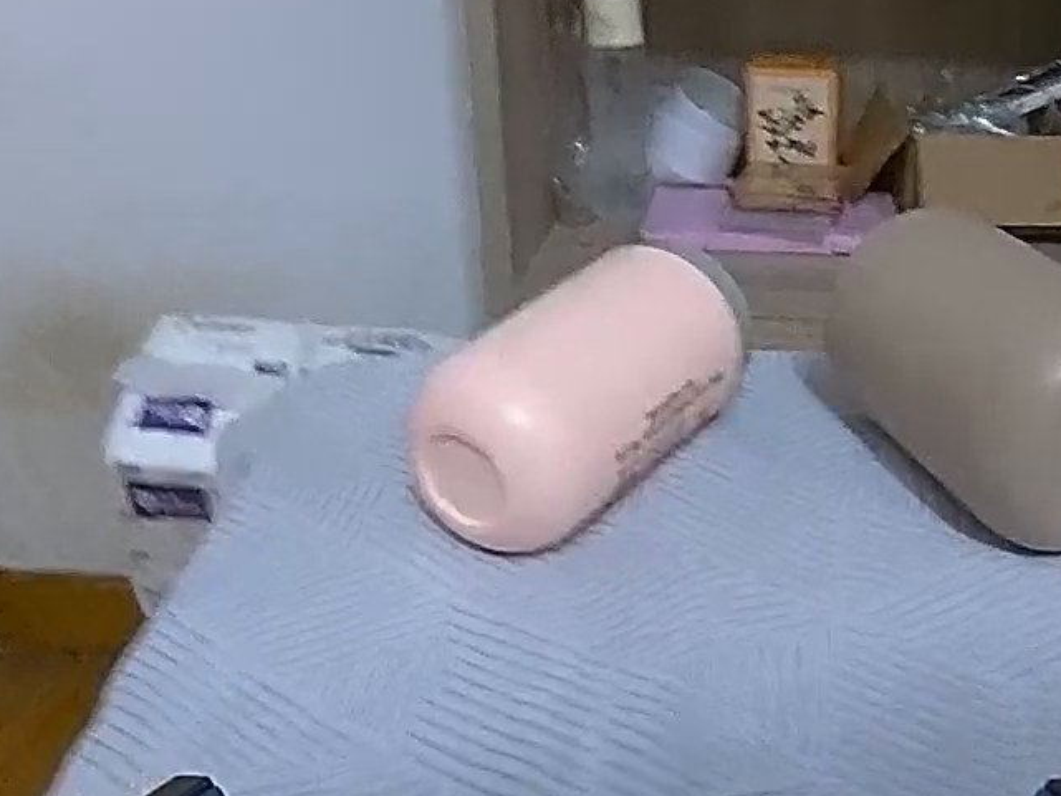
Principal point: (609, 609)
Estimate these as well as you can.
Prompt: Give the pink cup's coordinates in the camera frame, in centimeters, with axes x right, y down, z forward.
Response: (-1.3, -2.7, 34.1)

